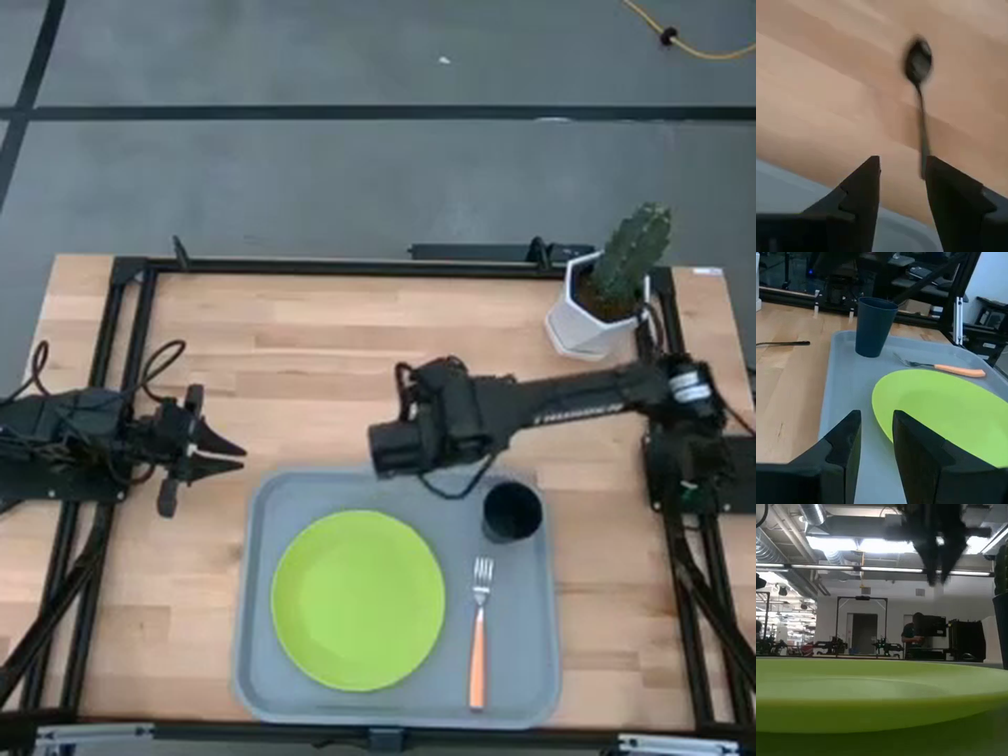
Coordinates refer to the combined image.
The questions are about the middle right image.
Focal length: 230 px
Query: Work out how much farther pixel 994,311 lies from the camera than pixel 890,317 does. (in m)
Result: 2.450
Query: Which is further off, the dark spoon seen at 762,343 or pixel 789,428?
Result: dark spoon seen at 762,343
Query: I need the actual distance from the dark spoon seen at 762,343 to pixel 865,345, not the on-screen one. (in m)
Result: 0.206
